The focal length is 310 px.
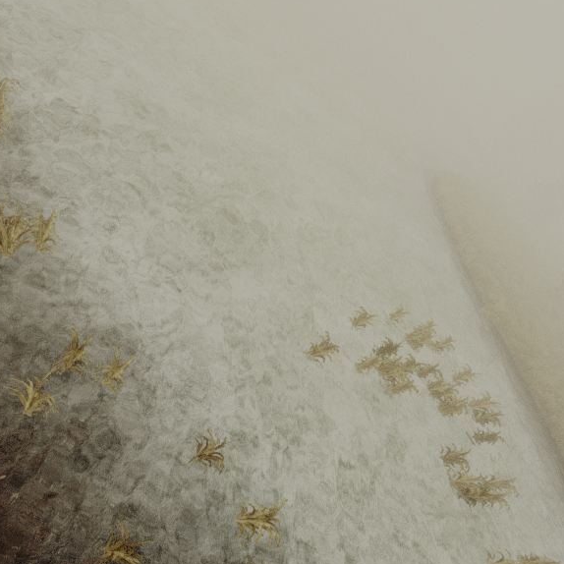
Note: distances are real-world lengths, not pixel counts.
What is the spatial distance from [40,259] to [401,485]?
261 inches

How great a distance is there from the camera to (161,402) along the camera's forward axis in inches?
146

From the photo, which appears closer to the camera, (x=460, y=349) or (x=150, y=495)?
(x=150, y=495)

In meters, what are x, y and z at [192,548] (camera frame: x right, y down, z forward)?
(-0.93, 2.75, 3.17)

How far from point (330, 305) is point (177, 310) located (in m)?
3.67

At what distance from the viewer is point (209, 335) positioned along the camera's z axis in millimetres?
4677

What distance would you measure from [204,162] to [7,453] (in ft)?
19.6

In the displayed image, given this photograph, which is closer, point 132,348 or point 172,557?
point 172,557

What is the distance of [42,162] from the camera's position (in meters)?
4.34

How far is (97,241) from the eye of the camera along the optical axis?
14.0 ft

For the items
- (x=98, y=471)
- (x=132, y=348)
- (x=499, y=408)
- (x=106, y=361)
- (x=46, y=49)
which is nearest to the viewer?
(x=98, y=471)

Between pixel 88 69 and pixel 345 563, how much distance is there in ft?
30.5

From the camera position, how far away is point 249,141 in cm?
870

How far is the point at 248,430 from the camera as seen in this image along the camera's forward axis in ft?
14.0

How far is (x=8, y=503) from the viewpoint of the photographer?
248cm

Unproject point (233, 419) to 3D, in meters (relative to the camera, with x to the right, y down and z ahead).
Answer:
(-0.67, 1.87, 4.22)

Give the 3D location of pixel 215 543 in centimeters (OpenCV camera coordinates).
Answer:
(-72, 282, 332)

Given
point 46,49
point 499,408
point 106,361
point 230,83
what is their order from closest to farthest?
1. point 106,361
2. point 46,49
3. point 499,408
4. point 230,83

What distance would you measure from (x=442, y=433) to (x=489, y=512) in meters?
1.67

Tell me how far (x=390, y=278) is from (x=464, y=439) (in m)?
4.48

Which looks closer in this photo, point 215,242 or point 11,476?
point 11,476

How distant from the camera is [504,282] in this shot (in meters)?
15.9
